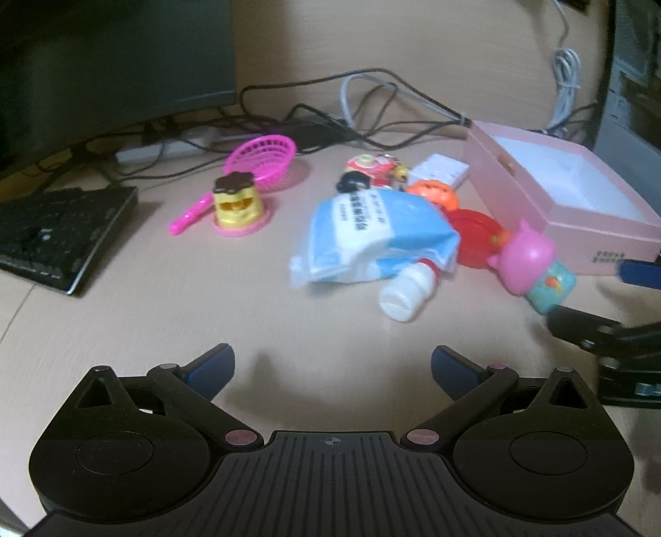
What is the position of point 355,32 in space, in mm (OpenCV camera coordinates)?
(35, -345, 344)

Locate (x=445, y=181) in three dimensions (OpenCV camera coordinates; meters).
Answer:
(0.120, -0.094, 0.297)

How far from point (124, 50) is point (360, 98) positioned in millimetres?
352

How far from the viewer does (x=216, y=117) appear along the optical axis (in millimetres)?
441

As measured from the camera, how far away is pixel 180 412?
0.069 meters

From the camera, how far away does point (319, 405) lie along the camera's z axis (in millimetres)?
157

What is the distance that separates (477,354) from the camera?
17.4 centimetres

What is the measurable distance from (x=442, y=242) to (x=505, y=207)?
0.106 metres

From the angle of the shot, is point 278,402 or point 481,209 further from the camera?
point 481,209

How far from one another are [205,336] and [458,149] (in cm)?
41.1

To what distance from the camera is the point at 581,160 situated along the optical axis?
12.20 inches

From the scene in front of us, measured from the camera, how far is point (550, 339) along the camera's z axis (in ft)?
0.575

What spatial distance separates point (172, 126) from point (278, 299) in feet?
1.286

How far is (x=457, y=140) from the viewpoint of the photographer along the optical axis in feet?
1.422

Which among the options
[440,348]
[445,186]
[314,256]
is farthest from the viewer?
[445,186]

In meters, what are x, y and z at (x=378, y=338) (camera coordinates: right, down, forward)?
(0.029, 0.042, 0.187)

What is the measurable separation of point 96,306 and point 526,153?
51.3 cm

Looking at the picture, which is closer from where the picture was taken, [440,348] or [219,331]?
[440,348]

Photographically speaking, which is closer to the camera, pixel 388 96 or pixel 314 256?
pixel 314 256

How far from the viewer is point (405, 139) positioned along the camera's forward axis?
1.384 ft

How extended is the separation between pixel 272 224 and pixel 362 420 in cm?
18.9

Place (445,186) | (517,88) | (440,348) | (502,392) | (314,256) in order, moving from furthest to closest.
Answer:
1. (517,88)
2. (445,186)
3. (314,256)
4. (440,348)
5. (502,392)

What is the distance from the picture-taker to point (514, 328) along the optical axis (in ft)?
0.609
